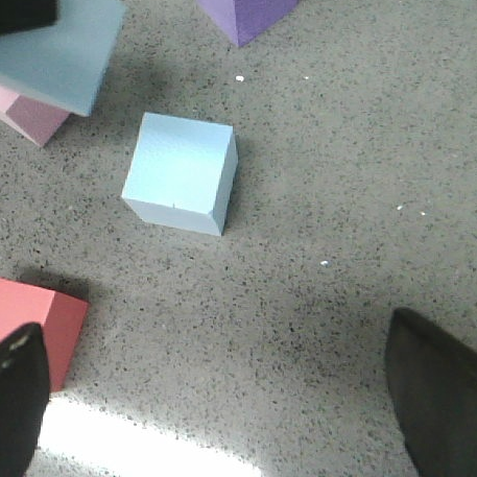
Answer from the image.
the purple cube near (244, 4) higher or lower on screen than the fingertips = higher
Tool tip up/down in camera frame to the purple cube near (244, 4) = up
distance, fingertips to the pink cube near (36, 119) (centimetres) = 31.0
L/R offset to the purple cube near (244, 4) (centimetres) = right by 1.7
